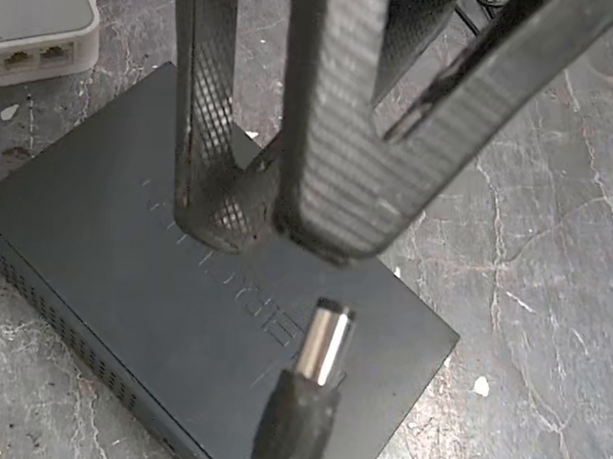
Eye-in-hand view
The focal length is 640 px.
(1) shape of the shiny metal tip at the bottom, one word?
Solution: Cylindrical
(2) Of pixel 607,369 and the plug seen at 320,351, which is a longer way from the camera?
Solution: pixel 607,369
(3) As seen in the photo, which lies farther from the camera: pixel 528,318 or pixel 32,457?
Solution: pixel 528,318
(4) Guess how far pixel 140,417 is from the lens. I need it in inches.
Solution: 8.5in
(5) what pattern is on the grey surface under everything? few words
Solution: marble-like veins and cracks
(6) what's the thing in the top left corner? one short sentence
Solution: It's a white network device with Ethernet ports.
